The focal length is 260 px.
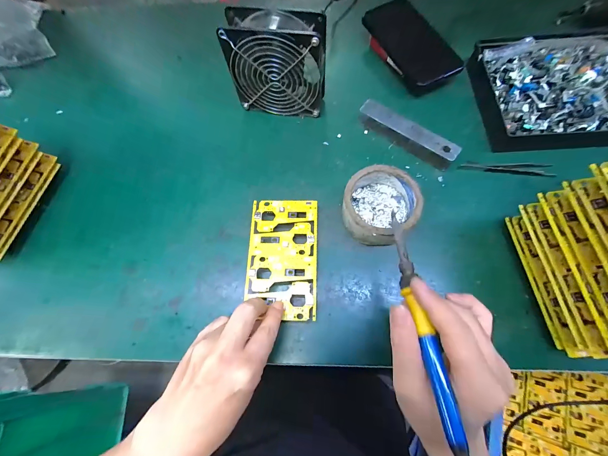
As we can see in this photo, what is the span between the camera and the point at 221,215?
348 millimetres

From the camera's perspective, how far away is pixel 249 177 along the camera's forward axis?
368mm

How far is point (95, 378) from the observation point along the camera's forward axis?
934 millimetres

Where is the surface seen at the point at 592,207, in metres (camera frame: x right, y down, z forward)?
(0.232, -0.016, 0.212)

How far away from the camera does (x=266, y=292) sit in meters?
0.291

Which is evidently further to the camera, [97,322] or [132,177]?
[132,177]

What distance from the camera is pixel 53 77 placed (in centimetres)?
42.9

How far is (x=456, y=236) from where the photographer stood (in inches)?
12.64

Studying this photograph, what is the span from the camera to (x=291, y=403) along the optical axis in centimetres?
32.0

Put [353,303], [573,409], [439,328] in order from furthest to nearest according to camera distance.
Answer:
1. [573,409]
2. [353,303]
3. [439,328]

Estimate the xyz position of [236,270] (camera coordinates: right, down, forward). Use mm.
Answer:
(-82, 51, 321)

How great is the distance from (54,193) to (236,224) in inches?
10.00

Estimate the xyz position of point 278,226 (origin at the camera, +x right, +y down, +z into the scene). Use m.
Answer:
(-0.031, -0.002, 0.318)

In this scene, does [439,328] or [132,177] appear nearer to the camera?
[439,328]

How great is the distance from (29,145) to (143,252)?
189 millimetres

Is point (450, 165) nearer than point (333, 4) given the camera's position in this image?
Yes

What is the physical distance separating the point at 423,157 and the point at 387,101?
0.107 meters

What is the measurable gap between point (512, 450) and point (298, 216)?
0.620m

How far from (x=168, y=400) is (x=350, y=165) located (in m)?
0.317

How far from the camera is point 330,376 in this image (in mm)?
325

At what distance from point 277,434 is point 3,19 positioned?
2.495 ft

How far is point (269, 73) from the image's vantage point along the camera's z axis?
0.331m

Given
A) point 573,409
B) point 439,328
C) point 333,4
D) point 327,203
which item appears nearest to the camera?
point 439,328
